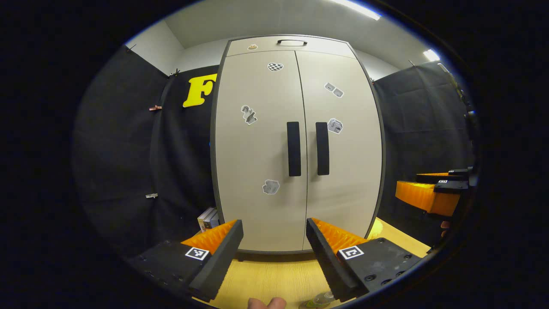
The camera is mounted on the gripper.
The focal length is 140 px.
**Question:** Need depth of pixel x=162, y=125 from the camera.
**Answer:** Approx. 77.7 cm

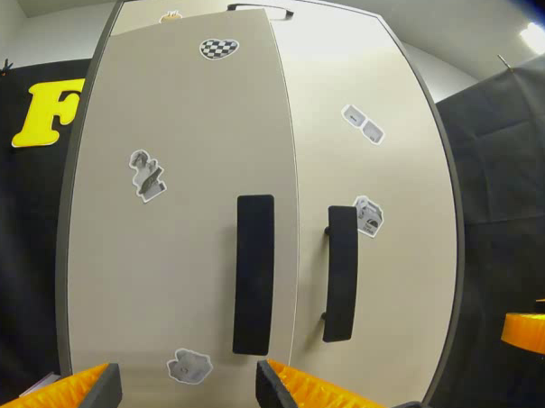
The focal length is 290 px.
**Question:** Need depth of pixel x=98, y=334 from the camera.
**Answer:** Approx. 23.6 cm

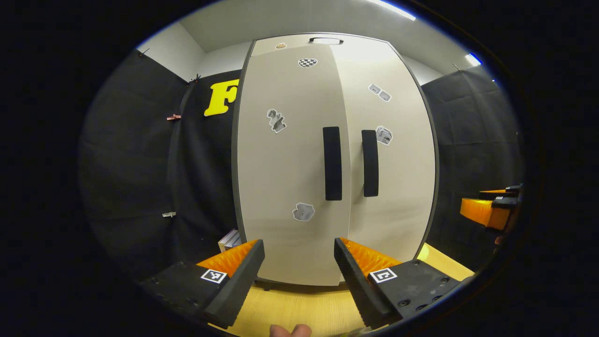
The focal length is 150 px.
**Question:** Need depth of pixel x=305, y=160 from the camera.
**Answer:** Approx. 30.9 cm

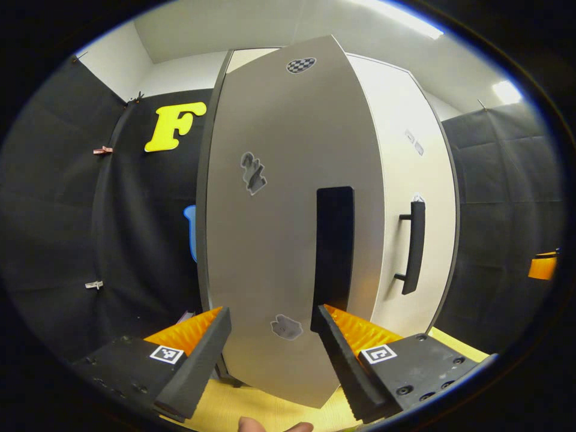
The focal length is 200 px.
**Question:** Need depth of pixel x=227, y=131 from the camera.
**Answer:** Approx. 28.1 cm

